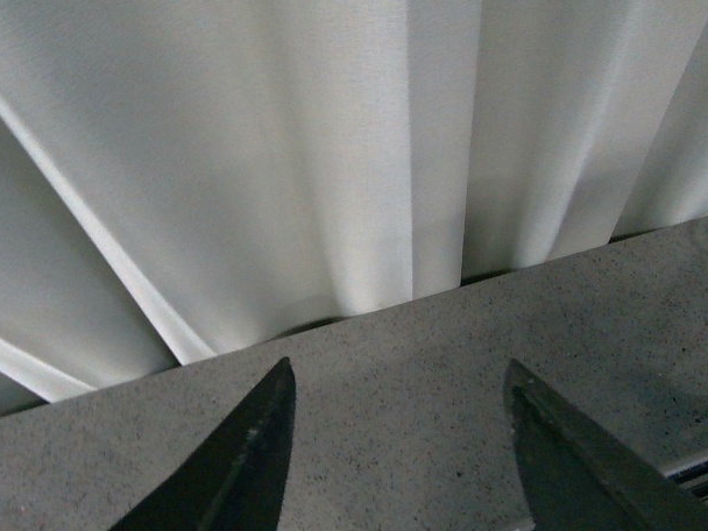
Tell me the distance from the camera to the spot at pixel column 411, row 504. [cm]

32.4

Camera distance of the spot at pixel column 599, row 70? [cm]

31.0

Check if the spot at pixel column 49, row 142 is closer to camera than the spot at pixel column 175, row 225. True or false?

True

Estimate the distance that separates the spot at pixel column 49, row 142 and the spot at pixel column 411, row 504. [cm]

31.2

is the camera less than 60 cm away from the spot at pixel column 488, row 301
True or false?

True

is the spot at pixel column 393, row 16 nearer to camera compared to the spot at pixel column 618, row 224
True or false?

True

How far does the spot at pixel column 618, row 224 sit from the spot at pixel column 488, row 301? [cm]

16.4

